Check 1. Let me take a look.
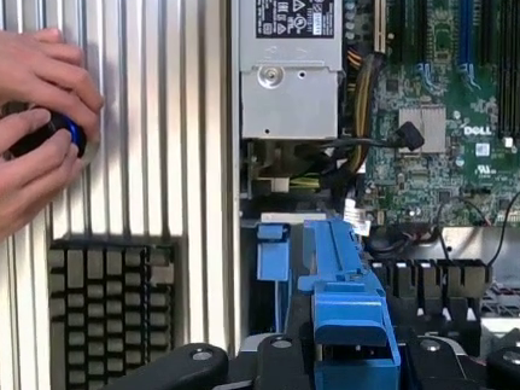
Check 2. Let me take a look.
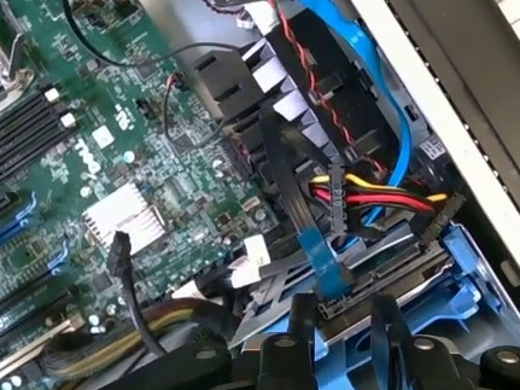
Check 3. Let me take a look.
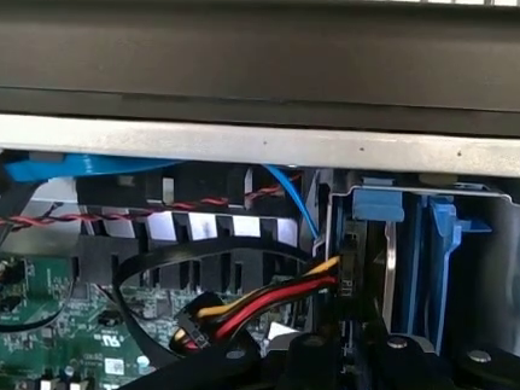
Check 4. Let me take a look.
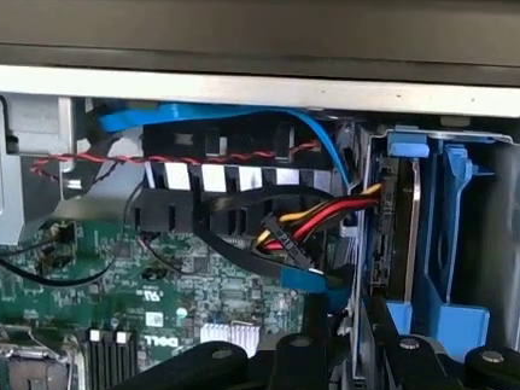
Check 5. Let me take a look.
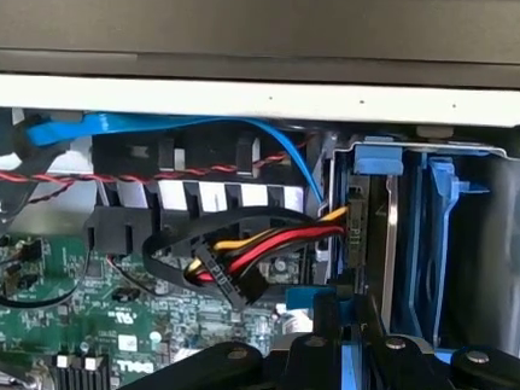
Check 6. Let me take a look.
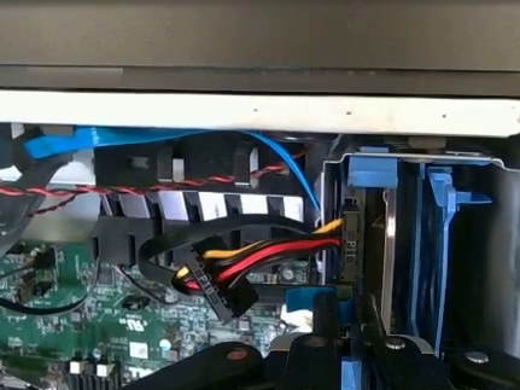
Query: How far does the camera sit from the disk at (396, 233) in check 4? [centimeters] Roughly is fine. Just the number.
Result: 20
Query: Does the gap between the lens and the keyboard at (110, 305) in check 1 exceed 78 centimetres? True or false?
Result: false
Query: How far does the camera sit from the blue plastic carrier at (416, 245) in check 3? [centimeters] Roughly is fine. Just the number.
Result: 19
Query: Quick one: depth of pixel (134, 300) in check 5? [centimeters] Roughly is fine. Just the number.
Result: 35
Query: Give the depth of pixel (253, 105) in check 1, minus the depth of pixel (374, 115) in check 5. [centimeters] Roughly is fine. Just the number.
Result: 17
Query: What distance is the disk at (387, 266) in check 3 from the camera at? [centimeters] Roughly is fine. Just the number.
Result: 16
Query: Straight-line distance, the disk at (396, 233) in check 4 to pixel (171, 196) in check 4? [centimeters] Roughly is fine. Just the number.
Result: 13
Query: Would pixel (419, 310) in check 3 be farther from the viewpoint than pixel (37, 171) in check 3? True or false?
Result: true
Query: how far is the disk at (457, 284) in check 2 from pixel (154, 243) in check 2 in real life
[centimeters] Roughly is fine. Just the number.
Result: 22
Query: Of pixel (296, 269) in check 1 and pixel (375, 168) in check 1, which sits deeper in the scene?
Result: pixel (375, 168) in check 1
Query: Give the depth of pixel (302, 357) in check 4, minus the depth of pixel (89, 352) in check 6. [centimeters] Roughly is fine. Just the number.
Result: -27
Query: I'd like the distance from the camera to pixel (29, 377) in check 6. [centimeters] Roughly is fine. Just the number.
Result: 37
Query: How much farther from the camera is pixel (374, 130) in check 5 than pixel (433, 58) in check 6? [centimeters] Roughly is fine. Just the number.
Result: 3
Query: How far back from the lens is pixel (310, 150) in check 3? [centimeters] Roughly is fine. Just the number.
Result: 14
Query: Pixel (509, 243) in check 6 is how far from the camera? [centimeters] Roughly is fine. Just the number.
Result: 18
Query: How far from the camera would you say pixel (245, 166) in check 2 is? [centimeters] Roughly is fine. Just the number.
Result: 34
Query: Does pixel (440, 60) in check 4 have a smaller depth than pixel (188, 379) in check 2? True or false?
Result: false
